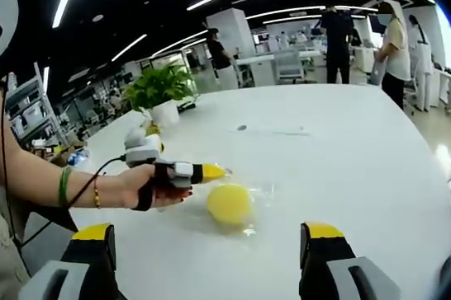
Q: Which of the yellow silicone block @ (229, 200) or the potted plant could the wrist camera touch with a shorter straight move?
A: The yellow silicone block.
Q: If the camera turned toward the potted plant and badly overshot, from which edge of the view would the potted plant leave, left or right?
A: Right.
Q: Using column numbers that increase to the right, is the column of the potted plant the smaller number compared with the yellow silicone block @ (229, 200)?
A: Yes.
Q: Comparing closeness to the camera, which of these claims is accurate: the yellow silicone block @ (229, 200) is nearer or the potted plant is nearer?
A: The yellow silicone block is nearer.
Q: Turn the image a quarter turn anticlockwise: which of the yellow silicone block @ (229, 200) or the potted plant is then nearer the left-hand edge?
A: The potted plant.
